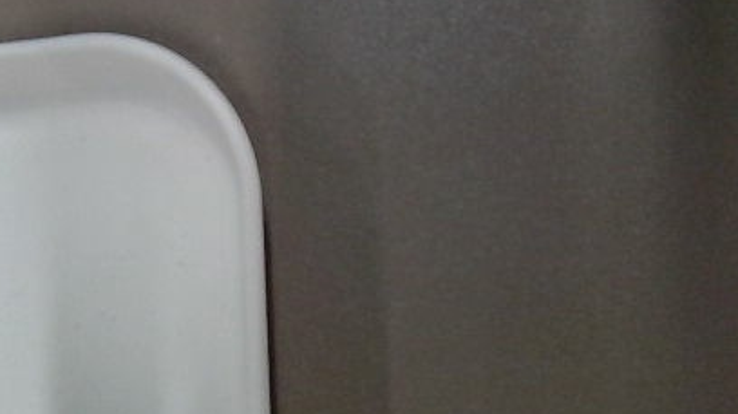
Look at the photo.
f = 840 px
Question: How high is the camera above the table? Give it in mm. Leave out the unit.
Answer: 162

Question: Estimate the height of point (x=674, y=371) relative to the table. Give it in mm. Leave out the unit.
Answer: 0

